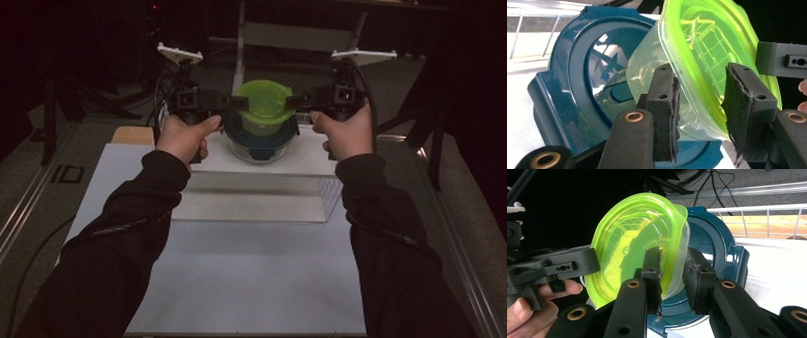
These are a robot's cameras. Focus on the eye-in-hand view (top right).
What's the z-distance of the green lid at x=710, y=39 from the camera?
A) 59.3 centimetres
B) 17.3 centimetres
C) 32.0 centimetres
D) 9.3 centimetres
B) 17.3 centimetres
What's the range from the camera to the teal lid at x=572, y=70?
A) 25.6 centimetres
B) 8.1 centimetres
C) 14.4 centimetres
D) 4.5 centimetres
C) 14.4 centimetres
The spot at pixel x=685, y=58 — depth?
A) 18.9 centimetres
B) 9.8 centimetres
B) 9.8 centimetres
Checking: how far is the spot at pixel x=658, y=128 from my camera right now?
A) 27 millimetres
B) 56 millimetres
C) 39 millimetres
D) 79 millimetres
D) 79 millimetres
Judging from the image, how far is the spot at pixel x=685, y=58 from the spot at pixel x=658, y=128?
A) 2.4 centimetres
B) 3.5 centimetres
B) 3.5 centimetres
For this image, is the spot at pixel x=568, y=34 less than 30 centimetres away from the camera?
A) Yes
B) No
A) Yes
